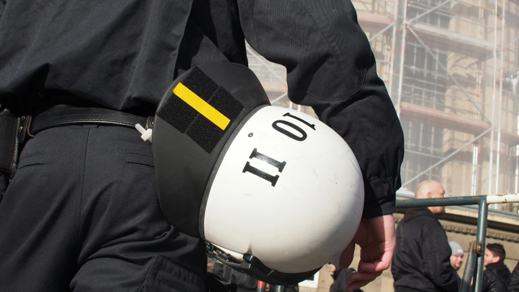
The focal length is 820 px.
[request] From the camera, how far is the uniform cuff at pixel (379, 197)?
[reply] 129.9 centimetres
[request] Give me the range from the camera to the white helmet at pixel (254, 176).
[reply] 117.4 centimetres
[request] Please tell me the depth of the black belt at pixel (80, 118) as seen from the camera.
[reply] 123.5 centimetres
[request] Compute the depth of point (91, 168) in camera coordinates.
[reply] 119.7 centimetres
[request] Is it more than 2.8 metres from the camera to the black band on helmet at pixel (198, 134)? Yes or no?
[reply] no
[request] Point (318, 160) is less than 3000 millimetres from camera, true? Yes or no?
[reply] yes
